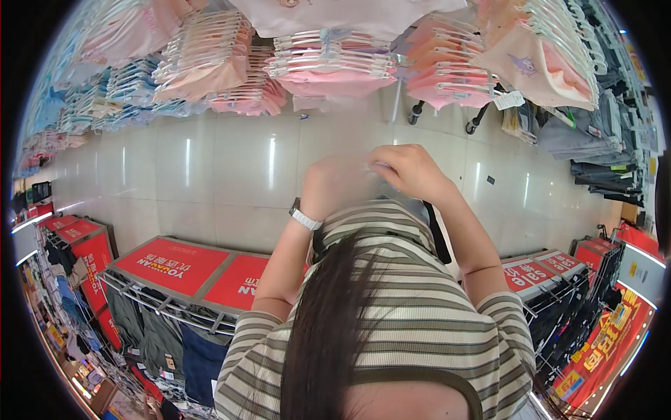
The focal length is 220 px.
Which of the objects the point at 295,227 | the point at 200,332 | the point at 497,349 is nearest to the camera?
the point at 497,349

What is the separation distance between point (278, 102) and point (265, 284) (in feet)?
2.574

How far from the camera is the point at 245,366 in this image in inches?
6.18

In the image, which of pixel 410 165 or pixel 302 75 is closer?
pixel 410 165

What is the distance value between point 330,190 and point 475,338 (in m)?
0.281

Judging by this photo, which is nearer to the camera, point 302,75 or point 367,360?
point 367,360

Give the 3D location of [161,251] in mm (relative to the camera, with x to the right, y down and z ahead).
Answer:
(-1211, 315, 1025)

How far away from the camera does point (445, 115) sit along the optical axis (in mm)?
1353

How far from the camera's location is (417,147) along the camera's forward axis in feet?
0.954

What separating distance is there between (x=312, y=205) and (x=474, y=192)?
1.659 meters

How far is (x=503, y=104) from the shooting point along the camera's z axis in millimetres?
349

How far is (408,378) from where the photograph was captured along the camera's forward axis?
137mm

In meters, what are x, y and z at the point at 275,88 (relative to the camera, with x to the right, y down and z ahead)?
(-0.278, -0.473, 0.761)

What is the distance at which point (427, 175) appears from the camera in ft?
0.913

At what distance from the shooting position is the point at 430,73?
1.561 ft

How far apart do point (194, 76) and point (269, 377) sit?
2.098ft

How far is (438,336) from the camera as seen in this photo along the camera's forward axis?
0.559 feet

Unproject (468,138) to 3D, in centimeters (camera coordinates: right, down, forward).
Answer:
(98.2, -51.8, 142.9)

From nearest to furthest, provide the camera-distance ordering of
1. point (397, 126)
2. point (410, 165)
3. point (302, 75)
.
point (410, 165) < point (302, 75) < point (397, 126)

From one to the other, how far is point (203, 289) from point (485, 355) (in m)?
1.089

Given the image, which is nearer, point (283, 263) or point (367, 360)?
point (367, 360)

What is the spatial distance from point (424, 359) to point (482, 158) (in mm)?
1780

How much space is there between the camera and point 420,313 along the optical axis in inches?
7.58
